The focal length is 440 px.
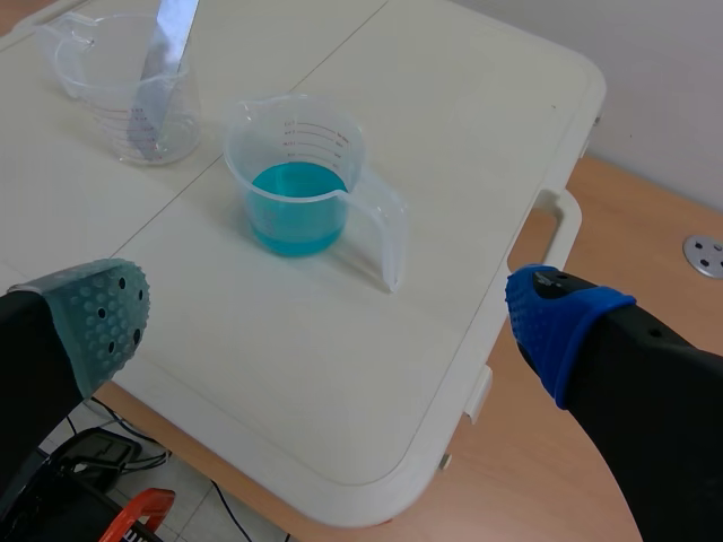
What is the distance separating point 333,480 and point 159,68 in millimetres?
326

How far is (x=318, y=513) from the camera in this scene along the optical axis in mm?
259

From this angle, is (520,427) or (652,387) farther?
(520,427)

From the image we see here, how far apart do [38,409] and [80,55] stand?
0.364 m

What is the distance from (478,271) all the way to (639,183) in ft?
1.627

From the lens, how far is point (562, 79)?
511 millimetres

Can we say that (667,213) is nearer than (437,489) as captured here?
No

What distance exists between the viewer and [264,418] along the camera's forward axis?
286mm

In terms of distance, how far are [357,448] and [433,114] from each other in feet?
1.095

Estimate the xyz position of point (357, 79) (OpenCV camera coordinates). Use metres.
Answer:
(-0.011, -0.204, 0.475)

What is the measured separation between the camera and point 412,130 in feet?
1.446

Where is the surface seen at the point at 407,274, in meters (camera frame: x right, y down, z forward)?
(0.031, 0.005, 0.353)

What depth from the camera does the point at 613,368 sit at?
0.079 m

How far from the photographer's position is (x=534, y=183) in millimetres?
420

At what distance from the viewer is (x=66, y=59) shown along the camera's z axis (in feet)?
1.102

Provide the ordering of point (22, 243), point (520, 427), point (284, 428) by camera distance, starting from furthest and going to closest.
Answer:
point (520, 427) → point (22, 243) → point (284, 428)

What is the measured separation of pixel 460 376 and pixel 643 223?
50.5 cm

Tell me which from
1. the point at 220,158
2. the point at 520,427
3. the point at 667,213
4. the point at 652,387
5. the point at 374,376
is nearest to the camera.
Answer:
the point at 652,387

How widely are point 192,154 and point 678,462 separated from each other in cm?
41.3

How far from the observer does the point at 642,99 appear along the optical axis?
63.8 cm

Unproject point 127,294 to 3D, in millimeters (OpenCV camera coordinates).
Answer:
(-55, 6, 100)

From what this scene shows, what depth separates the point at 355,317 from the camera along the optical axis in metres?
0.329
